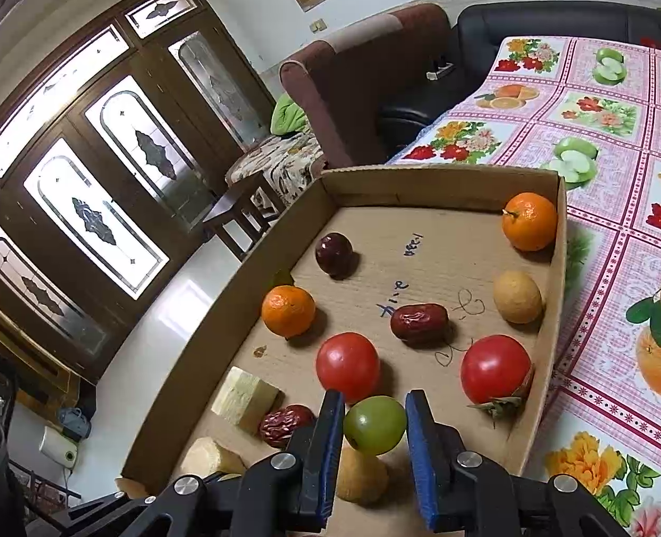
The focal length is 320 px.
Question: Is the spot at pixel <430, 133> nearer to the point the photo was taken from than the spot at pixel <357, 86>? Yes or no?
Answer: Yes.

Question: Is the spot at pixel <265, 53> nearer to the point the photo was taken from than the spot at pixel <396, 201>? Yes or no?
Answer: No.

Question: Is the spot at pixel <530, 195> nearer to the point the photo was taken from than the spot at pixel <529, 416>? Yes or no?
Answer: No.

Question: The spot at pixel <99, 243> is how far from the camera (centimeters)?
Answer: Roughly 229.3 cm.

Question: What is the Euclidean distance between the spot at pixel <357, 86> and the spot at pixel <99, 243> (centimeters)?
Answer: Roughly 242.7 cm.

